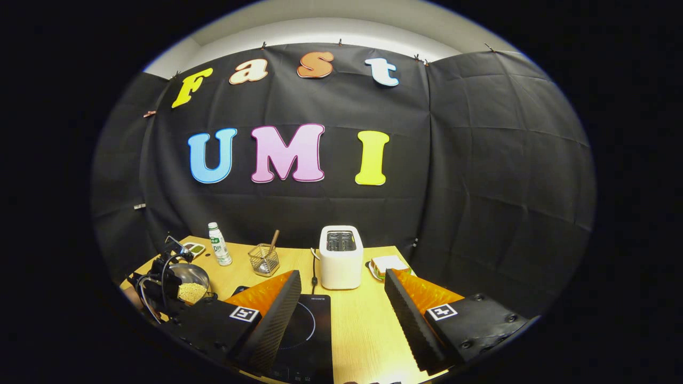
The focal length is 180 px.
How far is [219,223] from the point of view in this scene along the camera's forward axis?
0.768 meters

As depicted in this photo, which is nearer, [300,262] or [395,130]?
[300,262]

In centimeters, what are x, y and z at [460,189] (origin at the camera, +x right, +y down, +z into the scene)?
(59.9, -3.9, 72.2)

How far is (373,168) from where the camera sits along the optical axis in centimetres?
84.3

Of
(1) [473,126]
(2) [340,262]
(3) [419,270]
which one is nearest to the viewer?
(2) [340,262]

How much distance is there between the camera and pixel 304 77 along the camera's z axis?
692 millimetres

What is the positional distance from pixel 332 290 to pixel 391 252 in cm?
34.1

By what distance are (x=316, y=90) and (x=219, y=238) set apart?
88.8 cm

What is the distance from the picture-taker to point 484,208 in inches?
23.26

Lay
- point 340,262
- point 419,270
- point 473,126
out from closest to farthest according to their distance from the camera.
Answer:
point 340,262
point 473,126
point 419,270

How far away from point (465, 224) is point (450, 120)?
650 millimetres

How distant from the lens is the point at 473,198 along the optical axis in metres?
0.649

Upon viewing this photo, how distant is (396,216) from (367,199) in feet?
0.692

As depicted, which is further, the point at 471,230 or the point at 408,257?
the point at 408,257

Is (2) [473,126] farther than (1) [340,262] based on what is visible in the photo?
Yes

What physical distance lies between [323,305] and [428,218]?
805 mm

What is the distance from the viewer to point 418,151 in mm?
868

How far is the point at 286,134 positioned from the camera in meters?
0.741

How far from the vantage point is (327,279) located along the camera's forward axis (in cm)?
43.6

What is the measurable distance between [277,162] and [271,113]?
0.953ft

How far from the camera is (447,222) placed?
2.563ft

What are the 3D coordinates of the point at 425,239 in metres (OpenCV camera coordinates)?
(0.494, 0.293, 0.905)

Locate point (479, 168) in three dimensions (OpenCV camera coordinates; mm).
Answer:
(656, -152, 611)
